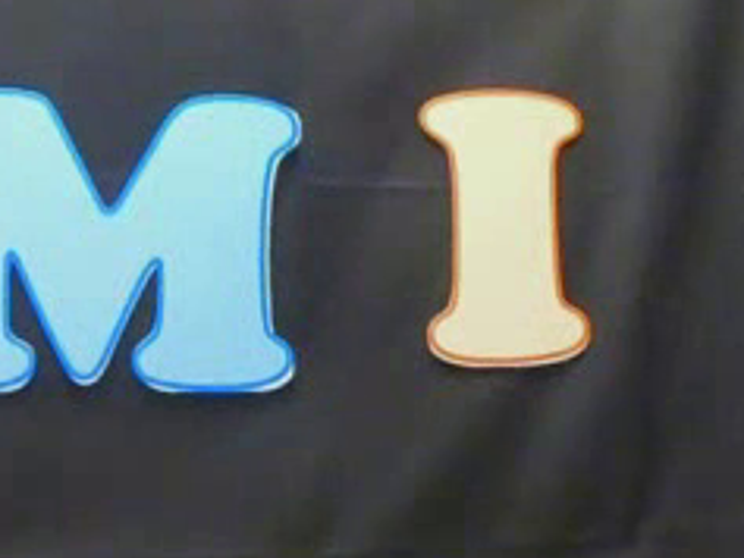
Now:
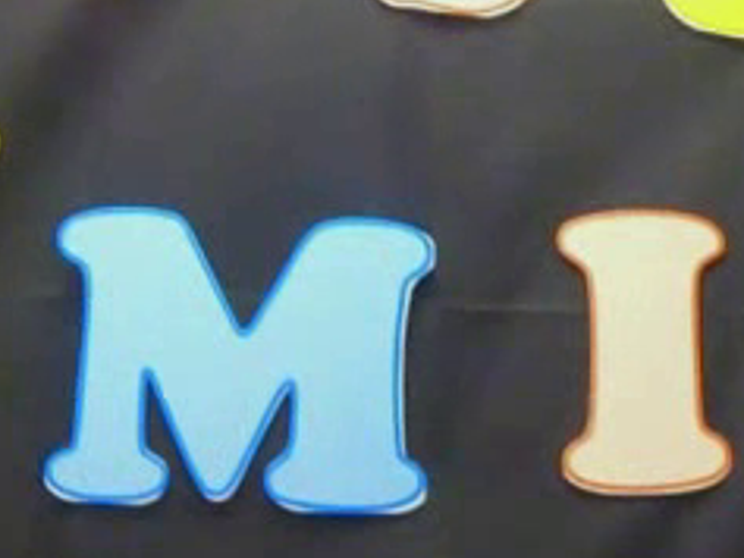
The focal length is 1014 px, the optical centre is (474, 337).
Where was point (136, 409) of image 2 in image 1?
[1, 294]
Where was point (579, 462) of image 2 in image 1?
[443, 336]
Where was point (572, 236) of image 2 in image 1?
[435, 115]
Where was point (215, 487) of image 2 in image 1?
[82, 371]
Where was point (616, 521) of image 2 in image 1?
[480, 394]
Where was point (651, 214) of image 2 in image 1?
[512, 95]
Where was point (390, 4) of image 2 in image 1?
out of view
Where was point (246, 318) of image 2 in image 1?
[111, 197]
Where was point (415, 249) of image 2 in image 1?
[282, 126]
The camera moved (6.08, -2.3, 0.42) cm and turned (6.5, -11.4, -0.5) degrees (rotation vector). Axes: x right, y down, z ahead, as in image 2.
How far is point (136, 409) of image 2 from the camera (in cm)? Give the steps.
Match in image 1: (1, 294)
Lens distortion: too large to triangulate
Estimated depth: about 90.5 cm
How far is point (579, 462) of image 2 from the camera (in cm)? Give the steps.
Match in image 1: (443, 336)
Lens distortion: too large to triangulate
Estimated depth: about 94.5 cm
